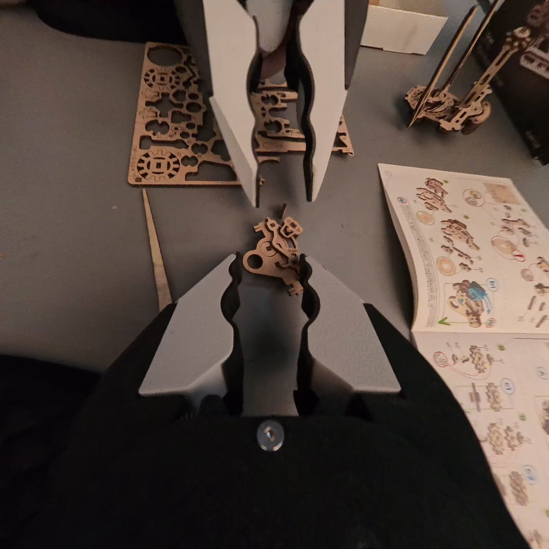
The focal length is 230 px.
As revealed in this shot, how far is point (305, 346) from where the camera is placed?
0.247 feet

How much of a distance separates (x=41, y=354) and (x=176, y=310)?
0.337ft

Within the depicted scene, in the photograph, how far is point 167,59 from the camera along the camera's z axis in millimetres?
219

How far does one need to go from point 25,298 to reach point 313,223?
0.192 m

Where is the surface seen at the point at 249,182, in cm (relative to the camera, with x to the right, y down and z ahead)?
(-1.6, -5.9, 14.9)

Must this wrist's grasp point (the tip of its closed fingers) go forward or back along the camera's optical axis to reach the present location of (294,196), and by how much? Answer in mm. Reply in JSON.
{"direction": "forward", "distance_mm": 35}

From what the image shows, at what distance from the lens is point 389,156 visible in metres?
0.218

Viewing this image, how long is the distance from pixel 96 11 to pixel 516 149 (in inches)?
17.09

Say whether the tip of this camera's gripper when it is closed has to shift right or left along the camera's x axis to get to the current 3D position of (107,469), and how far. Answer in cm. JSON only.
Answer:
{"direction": "left", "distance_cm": 3.1}

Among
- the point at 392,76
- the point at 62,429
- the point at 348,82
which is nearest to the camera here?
the point at 62,429

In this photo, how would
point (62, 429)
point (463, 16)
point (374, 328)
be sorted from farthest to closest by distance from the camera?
point (463, 16)
point (62, 429)
point (374, 328)

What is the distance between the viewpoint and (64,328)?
13.4cm

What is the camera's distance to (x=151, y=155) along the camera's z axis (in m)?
0.177

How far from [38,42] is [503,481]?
1.574 ft

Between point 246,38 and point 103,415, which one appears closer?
point 103,415

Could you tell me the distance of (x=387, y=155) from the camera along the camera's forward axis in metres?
0.218

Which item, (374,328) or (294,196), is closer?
(374,328)

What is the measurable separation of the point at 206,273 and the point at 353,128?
199 millimetres

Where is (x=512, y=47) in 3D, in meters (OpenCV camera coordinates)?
(0.173, -0.165, 0.167)

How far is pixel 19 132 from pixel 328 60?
0.735 ft

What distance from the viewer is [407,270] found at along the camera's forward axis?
17.9 centimetres

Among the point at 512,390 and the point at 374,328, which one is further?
the point at 512,390

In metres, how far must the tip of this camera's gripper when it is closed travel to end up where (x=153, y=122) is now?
0.156

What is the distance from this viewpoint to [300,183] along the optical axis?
193 mm

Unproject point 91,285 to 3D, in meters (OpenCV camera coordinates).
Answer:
(-0.114, 0.007, 0.144)

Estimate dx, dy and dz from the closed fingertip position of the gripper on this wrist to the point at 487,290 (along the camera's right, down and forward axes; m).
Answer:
(0.155, 0.025, 0.012)

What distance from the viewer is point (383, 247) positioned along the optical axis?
0.602ft
